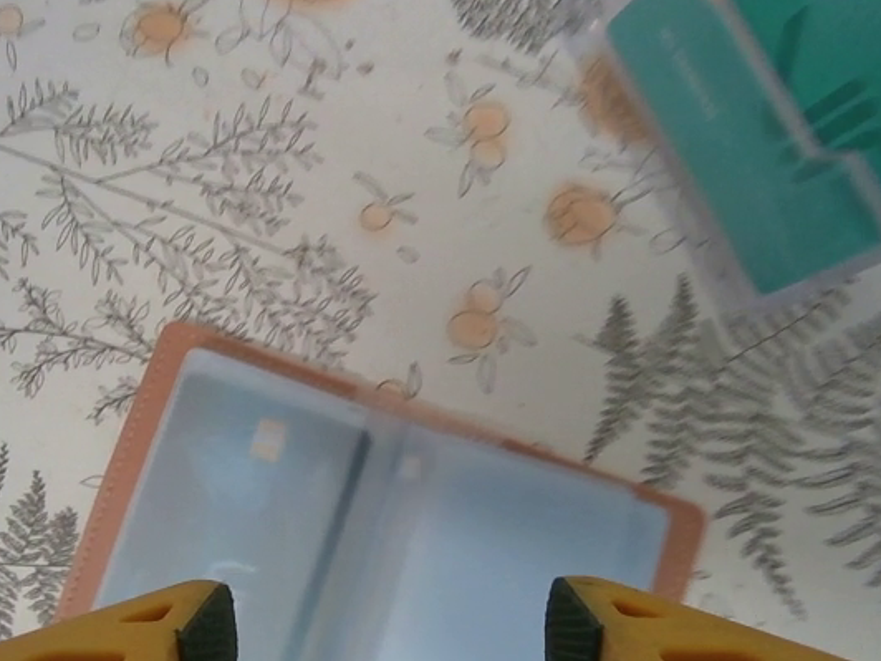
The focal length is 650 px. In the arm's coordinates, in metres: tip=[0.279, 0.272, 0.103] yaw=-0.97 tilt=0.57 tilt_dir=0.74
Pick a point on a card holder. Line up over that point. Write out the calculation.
Card holder: at (370, 542)
Where the gripper would land: (419, 532)
Error right in the picture ≈ -0.014 m
Error up in the picture ≈ -0.003 m
Picture right, in the arm's axes = (cos(yaw), sin(yaw)) = (cos(-0.97), sin(-0.97)) = (0.565, -0.825)
Picture up, in the arm's axes = (-sin(yaw), cos(yaw)) = (0.825, 0.565)
Move = error right × picture right + error up × picture up = -0.014 × (0.565, -0.825) + (-0.003) × (0.825, 0.565) = (-0.010, 0.010) m
New position = tip + move = (0.279, 0.272) + (-0.010, 0.010) = (0.269, 0.282) m
Distance to move = √((-0.010)² + 0.010²) = 0.014 m
Lined up before the move (within 0.02 m)? 0.014 < 0.02, so yes
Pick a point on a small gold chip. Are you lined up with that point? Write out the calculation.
Small gold chip: at (267, 441)
Where the gripper would land: (419, 532)
Error right in the picture ≈ -0.042 m
Error up in the picture ≈ 0.025 m
Picture right, in the arm's axes = (cos(yaw), sin(yaw)) = (cos(-0.97), sin(-0.97)) = (0.565, -0.825)
Picture up, in the arm's axes = (-sin(yaw), cos(yaw)) = (0.825, 0.565)
Move = error right × picture right + error up × picture up = -0.042 × (0.565, -0.825) + 0.025 × (0.825, 0.565) = (-0.003, 0.049) m
New position = tip + move = (0.279, 0.272) + (-0.003, 0.049) = (0.276, 0.321) m
Distance to move = √((-0.003)² + 0.049²) = 0.049 m
Lined up (within 0.02 m)? 0.049 ≥ 0.02, so no
